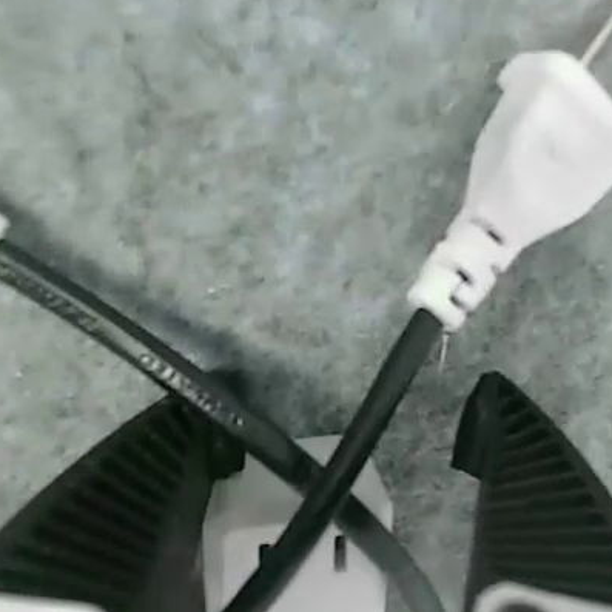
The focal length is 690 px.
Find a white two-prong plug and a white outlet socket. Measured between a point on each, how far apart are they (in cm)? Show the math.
White two-prong plug: pixel (548, 144), depth ~ 10.2 cm
White outlet socket: pixel (333, 603), depth ~ 11.6 cm
Gap in the image plane ~ 8.0 cm
Depth gap = 11.6 - 10.2 = 1.4 cm
Total distance = sqrt(gap in the image plane**2 + depth gap**2) = sqrt(8.0**2 + 1.4**2) = 8.1 cm
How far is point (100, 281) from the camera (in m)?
0.11
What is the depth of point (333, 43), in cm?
10.1
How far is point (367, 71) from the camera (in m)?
0.10
